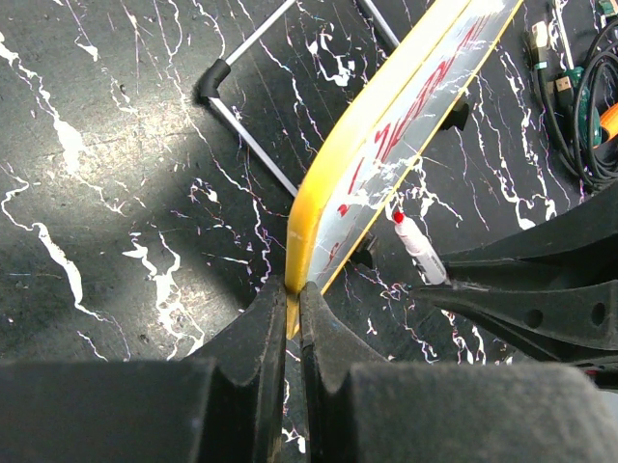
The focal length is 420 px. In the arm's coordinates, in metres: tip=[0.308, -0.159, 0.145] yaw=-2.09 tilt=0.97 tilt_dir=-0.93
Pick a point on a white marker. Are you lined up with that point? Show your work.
White marker: pixel (430, 265)
Where the gripper would land if lowered vertically: (191, 260)
Gap right in the image: about 0.080 m
Gap up in the image: about 0.002 m
Image right, in the arm's axes = (cos(yaw), sin(yaw)) = (cos(-2.09), sin(-2.09)) = (-0.496, -0.868)
Image up, in the arm's axes = (-sin(yaw), cos(yaw)) = (0.868, -0.496)
Move = gap right * image right + gap up * image up = 0.080 * (-0.496, -0.868) + 0.002 * (0.868, -0.496) = (-0.038, -0.070) m
Goal = tip + move = (0.308, -0.159) + (-0.038, -0.070) = (0.270, -0.229) m
Distance to move = sqrt((-0.038)^2 + (-0.070)^2) = 0.080 m
Lined up (within 0.02 m)? 0.080 >= 0.02, so no
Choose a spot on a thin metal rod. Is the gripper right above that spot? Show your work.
Thin metal rod: pixel (216, 101)
Where the gripper would land if lowered vertically: (191, 260)
Gap right in the image: about 0.014 m
Gap up in the image: about 0.099 m
Image right, in the arm's axes = (cos(yaw), sin(yaw)) = (cos(-2.09), sin(-2.09)) = (-0.496, -0.868)
Image up, in the arm's axes = (-sin(yaw), cos(yaw)) = (0.868, -0.496)
Move = gap right * image right + gap up * image up = 0.014 * (-0.496, -0.868) + 0.099 * (0.868, -0.496) = (0.079, -0.061) m
Goal = tip + move = (0.308, -0.159) + (0.079, -0.061) = (0.387, -0.220) m
Distance to move = sqrt(0.079^2 + (-0.061)^2) = 0.100 m
Lined up (within 0.02 m)? 0.100 >= 0.02, so no
